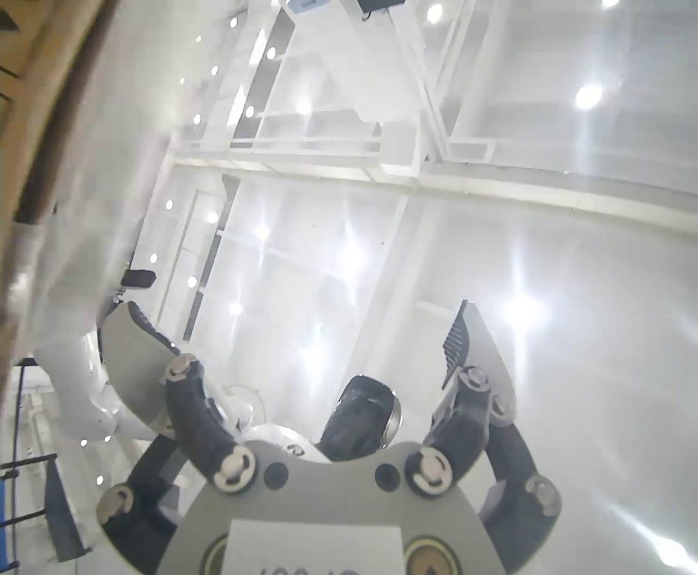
### How far away from the viewer does the spot at pixel (359, 381) sit?
Looks like 74.1 cm.

